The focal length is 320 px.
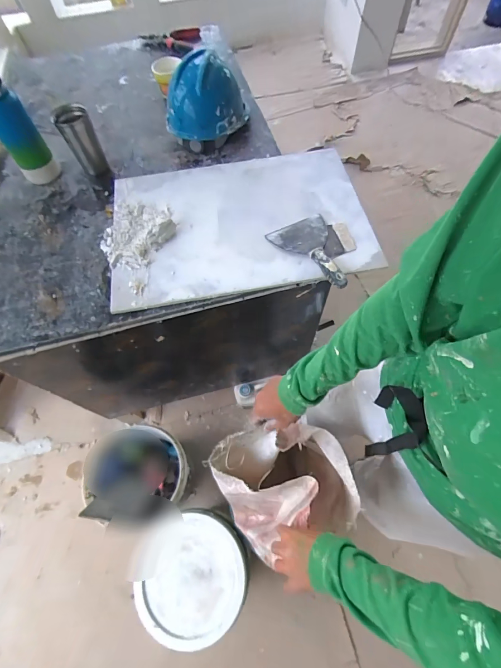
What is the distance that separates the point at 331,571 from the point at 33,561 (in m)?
1.253

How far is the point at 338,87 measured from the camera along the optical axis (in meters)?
2.316

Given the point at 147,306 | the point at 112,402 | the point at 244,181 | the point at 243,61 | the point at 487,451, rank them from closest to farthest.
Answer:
1. the point at 487,451
2. the point at 147,306
3. the point at 244,181
4. the point at 112,402
5. the point at 243,61

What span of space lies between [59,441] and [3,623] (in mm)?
588

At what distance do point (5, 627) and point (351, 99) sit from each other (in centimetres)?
327.7

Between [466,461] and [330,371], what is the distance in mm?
194

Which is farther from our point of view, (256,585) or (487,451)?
(256,585)

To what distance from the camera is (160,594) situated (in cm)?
84.6

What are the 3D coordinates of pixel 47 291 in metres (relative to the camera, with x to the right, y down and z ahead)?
(-0.444, -0.093, 0.703)

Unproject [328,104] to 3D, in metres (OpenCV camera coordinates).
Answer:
(0.548, -1.605, 2.245)

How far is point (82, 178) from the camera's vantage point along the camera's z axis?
0.860m

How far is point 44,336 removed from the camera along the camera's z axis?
65.8 centimetres

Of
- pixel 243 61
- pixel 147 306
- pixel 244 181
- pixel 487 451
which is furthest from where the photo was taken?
pixel 243 61

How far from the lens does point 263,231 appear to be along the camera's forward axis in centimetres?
75.1

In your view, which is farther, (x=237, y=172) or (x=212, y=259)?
(x=237, y=172)

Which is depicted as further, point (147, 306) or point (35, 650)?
point (35, 650)

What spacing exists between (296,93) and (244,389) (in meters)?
2.297

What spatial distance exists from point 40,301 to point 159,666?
1175 mm

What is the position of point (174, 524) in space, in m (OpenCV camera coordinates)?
(-0.209, 0.524, 0.881)

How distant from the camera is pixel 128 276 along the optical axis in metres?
0.704

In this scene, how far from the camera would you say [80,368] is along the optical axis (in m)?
0.785

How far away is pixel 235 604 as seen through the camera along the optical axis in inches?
32.41

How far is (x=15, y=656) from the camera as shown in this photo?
1.039m
